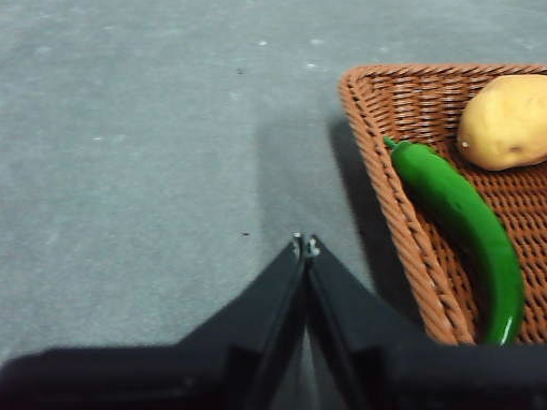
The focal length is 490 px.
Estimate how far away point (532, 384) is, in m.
0.05
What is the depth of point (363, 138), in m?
0.28
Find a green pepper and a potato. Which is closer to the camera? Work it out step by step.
Green pepper: at (446, 198), depth ~ 28.0 cm
Potato: at (518, 120), depth ~ 31.5 cm
Comparison: 28.0 < 31.5
Answer: green pepper
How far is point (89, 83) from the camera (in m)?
0.45
